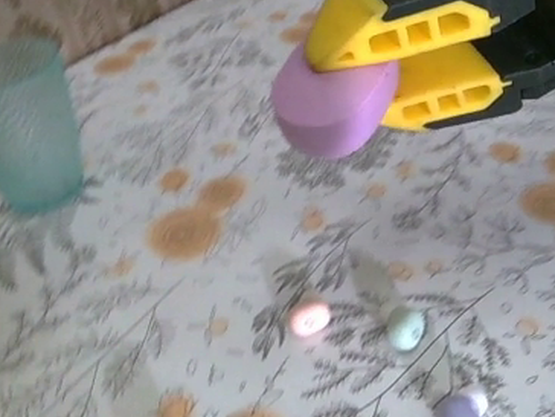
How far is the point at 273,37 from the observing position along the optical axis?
0.570m

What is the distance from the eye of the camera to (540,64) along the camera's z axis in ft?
0.720

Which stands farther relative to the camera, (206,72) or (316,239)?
(206,72)

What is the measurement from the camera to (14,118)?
0.339 meters

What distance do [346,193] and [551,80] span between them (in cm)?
16.8

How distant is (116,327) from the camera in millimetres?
313

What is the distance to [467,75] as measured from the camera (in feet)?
0.752

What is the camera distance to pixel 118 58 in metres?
0.571

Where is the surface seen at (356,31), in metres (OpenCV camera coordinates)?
(0.027, -0.060, 0.199)

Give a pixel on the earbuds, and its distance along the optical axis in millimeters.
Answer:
[310,318], 289 millimeters

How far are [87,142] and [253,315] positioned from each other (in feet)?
0.742

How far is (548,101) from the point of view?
432 millimetres

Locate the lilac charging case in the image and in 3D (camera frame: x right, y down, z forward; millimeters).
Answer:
[328,107], at (18, -36, 210)

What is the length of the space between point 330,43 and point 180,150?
0.242 meters

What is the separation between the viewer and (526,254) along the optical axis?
0.323m

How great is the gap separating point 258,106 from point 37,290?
0.725ft

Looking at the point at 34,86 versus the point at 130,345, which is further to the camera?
the point at 34,86

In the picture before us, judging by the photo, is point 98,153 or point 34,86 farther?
point 98,153

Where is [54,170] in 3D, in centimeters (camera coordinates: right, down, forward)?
(-14.4, -2.5, 37.9)
